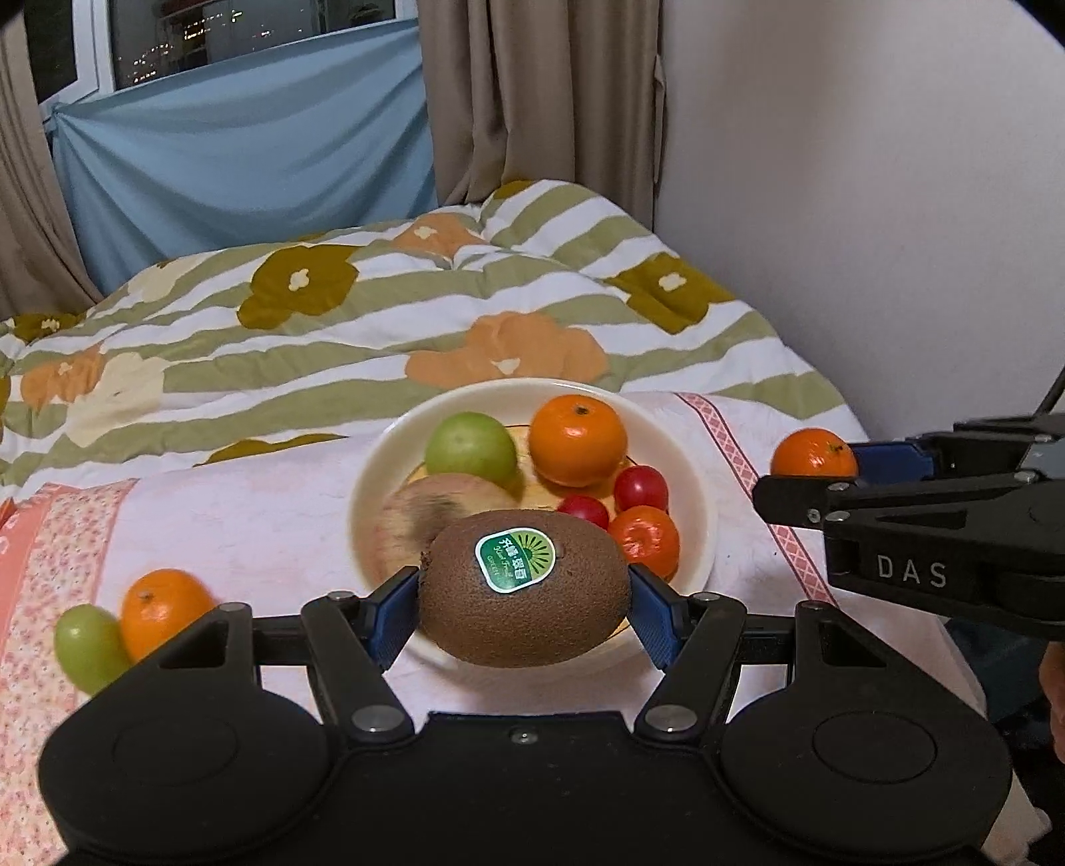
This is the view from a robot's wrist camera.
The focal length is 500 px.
Do you know how wide the kiwi at <519, 587> is (inches)? Tell me briefly.
Answer:
Around 2.2 inches, I'd say.
Which has the larger depth value, the kiwi at <519, 587> or the apple at <471, 443>? Tell me briefly.
Answer:
the apple
What depth does the camera see the orange at <578, 440> at (inches)? Answer in a sentence.
Answer:
It's 10.7 inches away.
